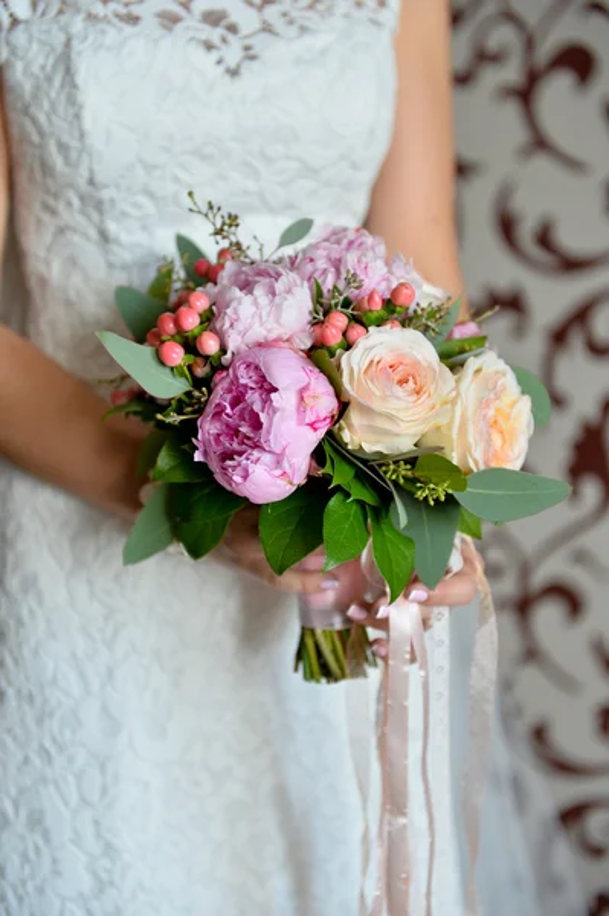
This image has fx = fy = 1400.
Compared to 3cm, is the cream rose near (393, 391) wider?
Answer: yes
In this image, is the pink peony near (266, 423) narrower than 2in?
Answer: no
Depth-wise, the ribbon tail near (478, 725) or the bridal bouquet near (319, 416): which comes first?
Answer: The bridal bouquet is nearer.
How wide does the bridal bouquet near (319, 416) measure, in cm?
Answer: 27.2cm or so.
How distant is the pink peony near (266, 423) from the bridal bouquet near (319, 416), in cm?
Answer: Estimated: 3.3cm.
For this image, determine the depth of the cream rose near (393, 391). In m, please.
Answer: I'd say 0.792m.
